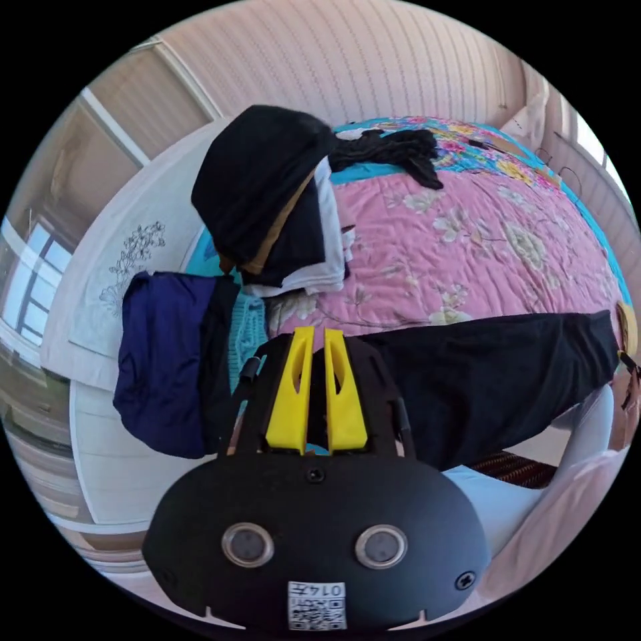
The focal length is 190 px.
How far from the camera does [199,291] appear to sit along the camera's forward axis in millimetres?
316

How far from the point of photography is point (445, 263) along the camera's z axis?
1.384 feet

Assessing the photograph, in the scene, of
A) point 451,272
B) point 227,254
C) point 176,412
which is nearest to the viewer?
point 176,412

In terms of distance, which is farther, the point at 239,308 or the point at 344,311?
the point at 344,311

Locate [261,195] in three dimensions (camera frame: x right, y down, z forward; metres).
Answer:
(-0.106, -0.228, 0.269)

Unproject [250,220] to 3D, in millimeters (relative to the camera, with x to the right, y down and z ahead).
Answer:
(-130, -191, 291)

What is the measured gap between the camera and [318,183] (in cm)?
32.5

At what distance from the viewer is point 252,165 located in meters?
0.245

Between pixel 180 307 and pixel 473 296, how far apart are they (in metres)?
0.650

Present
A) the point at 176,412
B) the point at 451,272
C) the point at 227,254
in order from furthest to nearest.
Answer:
the point at 451,272 > the point at 227,254 > the point at 176,412

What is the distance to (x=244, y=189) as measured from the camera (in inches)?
10.36

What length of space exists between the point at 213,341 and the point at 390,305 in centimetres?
38.9

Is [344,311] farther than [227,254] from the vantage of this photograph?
Yes

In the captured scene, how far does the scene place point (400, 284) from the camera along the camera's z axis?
43.3 cm

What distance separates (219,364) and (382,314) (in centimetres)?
36.4

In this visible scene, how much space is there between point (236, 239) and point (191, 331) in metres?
0.187

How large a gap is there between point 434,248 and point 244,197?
19.04 inches

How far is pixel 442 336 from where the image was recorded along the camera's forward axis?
1.154ft

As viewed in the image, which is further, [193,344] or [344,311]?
[344,311]

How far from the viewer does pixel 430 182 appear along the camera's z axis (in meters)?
0.516

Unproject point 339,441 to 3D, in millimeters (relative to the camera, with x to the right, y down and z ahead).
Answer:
(6, 42, 61)

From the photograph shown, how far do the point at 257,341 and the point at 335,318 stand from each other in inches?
7.49

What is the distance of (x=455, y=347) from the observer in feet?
1.091
